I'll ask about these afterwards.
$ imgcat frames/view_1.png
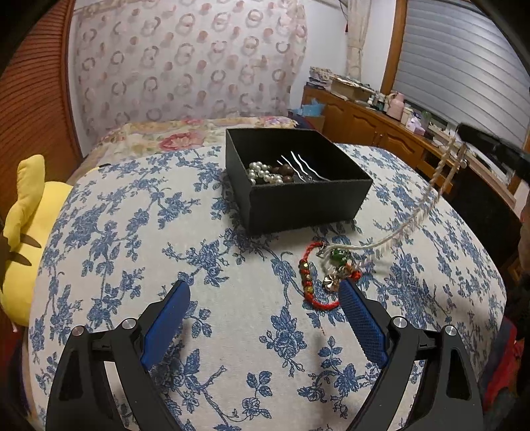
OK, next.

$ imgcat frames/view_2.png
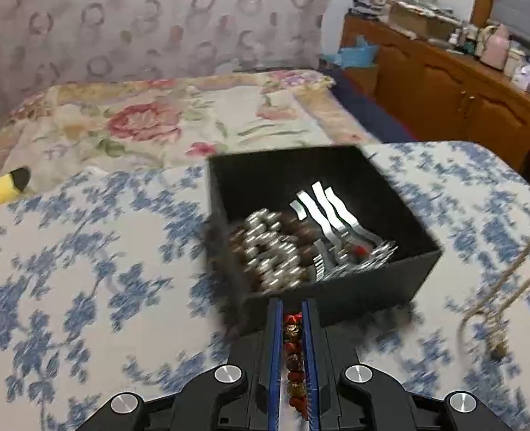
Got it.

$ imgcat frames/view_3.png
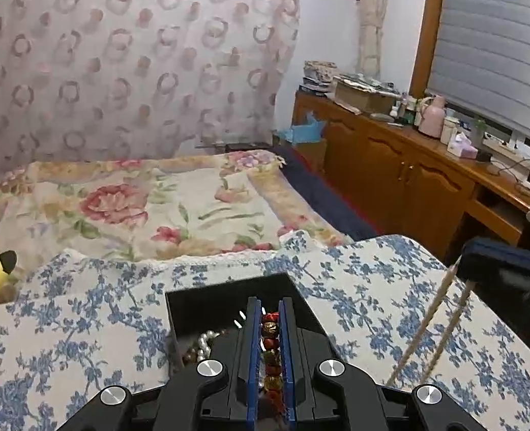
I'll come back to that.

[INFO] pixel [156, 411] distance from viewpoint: 0.06 m
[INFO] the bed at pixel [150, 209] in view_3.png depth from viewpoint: 1.03 m
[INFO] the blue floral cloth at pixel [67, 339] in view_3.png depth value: 0.27 m
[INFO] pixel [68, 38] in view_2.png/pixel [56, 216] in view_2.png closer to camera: pixel [56, 216] in view_2.png
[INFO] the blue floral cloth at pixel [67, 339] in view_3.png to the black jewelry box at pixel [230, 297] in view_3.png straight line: 0.19 m
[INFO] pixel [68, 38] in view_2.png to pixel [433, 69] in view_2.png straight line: 2.01 m
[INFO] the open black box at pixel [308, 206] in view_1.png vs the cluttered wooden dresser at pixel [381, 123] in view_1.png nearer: the open black box
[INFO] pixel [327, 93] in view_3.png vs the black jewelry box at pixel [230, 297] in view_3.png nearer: the black jewelry box at pixel [230, 297] in view_3.png
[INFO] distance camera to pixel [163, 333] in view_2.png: 0.20 m
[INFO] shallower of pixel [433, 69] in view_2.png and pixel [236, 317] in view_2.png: pixel [236, 317] in view_2.png
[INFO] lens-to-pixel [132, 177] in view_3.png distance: 1.21 m
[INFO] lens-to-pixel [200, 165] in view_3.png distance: 1.37 m
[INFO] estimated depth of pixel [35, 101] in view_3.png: 1.47 m
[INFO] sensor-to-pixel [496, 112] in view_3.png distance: 1.35 m
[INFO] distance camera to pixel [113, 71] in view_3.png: 1.64 m
